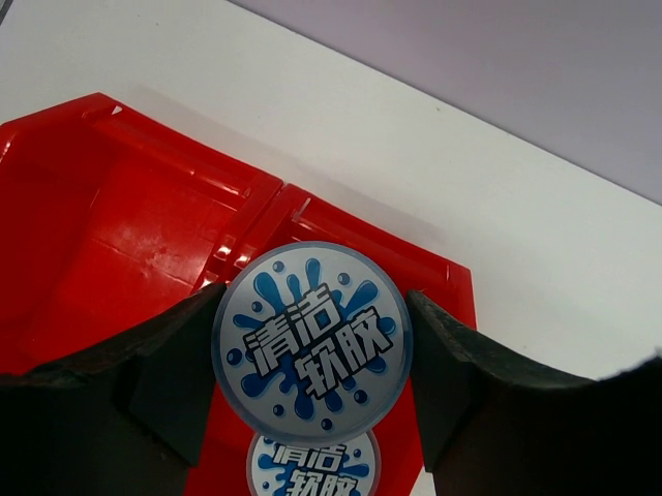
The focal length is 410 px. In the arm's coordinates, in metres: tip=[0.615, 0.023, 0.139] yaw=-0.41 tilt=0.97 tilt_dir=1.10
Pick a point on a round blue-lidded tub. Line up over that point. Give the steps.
Round blue-lidded tub: pixel (310, 341)
Spot straight below the gripper: (314, 297)
Offset right in the picture ≈ -0.001 m
Offset up in the picture ≈ -0.012 m
Picture right, in the arm's axes = (cos(yaw), sin(yaw)) = (cos(-0.41), sin(-0.41)) = (0.917, -0.399)
Picture up, in the arm's axes = (-sin(yaw), cos(yaw)) = (0.399, 0.917)
Move = offset right × picture right + offset up × picture up = -0.001 × (0.917, -0.399) + (-0.012) × (0.399, 0.917) = (-0.006, -0.011) m
Goal = tip + move = (0.615, 0.023) + (-0.006, -0.011) = (0.609, 0.012) m
Distance to move = √((-0.006)² + (-0.011)²) = 0.013 m
Lined up before moving (within 0.02 m)? 0.013 < 0.02, so yes
